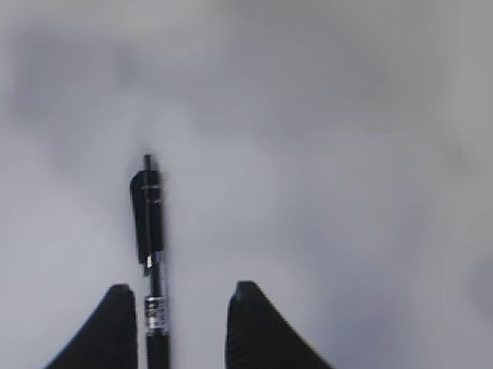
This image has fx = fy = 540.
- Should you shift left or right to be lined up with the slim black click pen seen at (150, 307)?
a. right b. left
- b.
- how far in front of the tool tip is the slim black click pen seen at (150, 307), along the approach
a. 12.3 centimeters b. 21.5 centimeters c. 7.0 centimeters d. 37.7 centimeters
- a.
